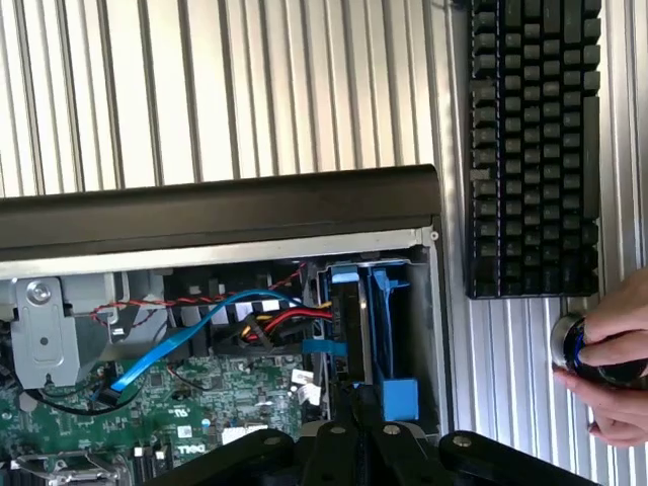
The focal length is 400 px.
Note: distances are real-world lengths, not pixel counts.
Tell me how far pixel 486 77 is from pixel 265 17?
0.224 m

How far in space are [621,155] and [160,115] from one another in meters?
0.468

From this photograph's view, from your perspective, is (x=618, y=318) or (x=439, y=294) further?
(x=618, y=318)

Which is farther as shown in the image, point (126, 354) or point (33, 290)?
point (126, 354)

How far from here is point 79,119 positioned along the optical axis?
39.6cm

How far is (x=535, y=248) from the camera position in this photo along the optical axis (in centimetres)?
37.6

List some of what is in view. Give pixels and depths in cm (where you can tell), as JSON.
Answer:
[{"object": "disk", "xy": [353, 329], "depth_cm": 25.1}, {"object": "blue cable", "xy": [192, 329]}, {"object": "black keyboard", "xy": [532, 142], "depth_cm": 36.7}]

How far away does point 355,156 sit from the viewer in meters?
0.399

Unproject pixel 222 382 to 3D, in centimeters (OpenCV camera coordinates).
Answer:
(-9.8, 13.1, 38.7)

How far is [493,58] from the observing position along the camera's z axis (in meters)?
0.361

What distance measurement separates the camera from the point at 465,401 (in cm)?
41.1

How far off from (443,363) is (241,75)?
12.90 inches

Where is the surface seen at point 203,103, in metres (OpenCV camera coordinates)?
(-0.120, -0.144, 0.397)

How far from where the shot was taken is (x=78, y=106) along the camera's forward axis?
1.298ft

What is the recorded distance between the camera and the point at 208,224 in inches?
9.06

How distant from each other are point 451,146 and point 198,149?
254mm

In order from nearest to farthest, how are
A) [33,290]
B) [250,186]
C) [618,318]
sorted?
[250,186] → [33,290] → [618,318]

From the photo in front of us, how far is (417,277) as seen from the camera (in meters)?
0.280
